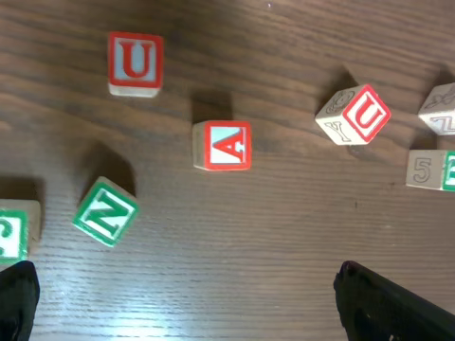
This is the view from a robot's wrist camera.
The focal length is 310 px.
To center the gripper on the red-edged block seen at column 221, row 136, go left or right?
right
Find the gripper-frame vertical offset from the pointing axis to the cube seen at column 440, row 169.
2.7 cm down
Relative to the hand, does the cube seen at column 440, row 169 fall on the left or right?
right
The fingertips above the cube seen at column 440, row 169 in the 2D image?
nope
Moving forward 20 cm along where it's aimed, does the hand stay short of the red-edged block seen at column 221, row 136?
nope
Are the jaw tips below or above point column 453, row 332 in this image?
above
